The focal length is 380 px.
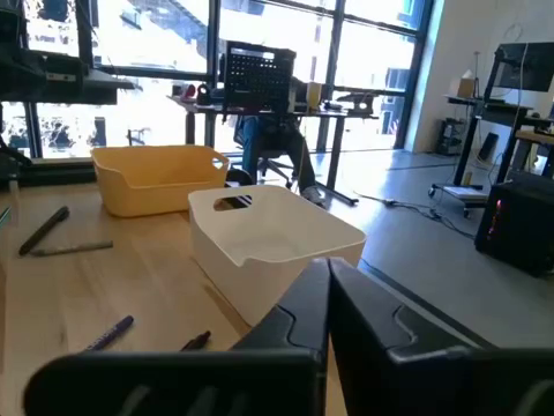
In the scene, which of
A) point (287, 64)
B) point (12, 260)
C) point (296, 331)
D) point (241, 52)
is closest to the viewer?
point (296, 331)

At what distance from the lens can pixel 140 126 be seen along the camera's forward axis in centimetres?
364.6

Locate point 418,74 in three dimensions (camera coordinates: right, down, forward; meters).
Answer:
(2.064, -1.942, 5.345)

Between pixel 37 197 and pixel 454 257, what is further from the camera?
pixel 454 257

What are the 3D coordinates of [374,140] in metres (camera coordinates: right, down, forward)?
(1.420, -0.978, 5.371)

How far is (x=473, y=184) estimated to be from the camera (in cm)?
394.8

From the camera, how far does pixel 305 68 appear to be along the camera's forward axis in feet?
14.483

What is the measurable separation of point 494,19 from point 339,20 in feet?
8.237

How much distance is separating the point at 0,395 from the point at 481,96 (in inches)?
149.16

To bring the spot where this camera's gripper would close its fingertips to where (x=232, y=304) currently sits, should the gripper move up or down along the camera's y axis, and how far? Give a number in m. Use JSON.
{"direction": "down", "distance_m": 0.082}

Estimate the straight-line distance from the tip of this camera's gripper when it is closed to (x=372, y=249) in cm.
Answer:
250.0

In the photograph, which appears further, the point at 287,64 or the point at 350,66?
the point at 350,66

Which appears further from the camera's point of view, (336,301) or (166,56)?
(166,56)

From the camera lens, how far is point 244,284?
1.158ft

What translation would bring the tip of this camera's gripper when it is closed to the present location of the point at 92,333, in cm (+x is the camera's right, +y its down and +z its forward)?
(-17.9, 9.2, 23.0)

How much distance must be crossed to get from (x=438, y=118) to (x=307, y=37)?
249.6cm

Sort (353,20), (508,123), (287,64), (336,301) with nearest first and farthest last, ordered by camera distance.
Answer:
(336,301) < (287,64) < (508,123) < (353,20)

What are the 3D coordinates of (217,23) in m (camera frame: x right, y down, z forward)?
(-0.581, -1.814, 3.715)

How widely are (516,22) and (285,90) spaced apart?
4.124 metres

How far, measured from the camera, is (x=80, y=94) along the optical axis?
2.028ft

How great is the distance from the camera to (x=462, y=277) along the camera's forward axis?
7.329 feet

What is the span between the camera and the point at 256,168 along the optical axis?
333.9 cm

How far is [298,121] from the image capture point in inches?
128.28

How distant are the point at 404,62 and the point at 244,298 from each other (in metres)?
5.574

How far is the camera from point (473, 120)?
11.092ft

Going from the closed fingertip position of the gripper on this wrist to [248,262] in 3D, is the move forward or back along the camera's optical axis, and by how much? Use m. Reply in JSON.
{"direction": "forward", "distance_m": 0.226}

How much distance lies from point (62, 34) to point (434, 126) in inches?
189.44
